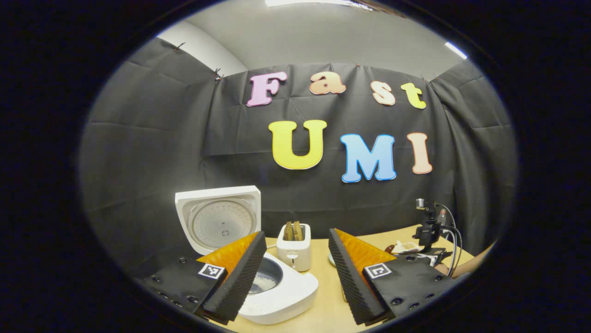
| estimated depth of the surface at (229,97) | 94.1 centimeters |
| larger camera distance the surface at (239,167) or the surface at (311,251) | the surface at (239,167) |
| the surface at (284,204) camera range | 87.8 centimeters |
| lens-to-surface at (256,108) distance | 91.6 centimeters |
| distance camera to the surface at (210,163) | 90.9 centimeters |
| the surface at (276,139) depth value | 88.6 centimeters |
